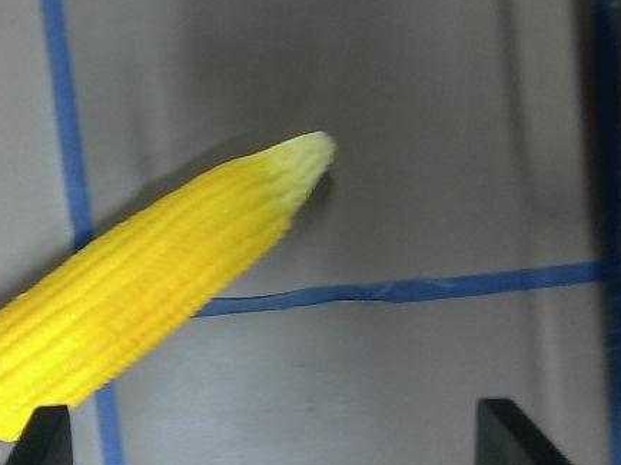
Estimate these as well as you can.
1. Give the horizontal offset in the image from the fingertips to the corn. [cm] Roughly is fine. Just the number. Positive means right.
-4
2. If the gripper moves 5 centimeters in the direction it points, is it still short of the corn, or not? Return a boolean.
True
